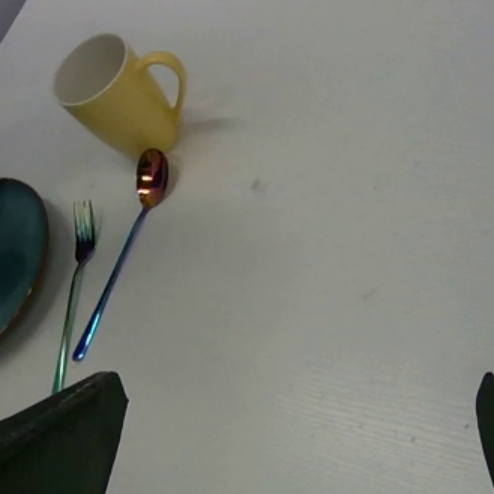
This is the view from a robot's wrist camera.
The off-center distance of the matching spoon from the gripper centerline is 0.134 m to the left.
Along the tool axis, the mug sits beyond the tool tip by 0.375 m.
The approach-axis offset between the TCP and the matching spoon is 0.370 m.
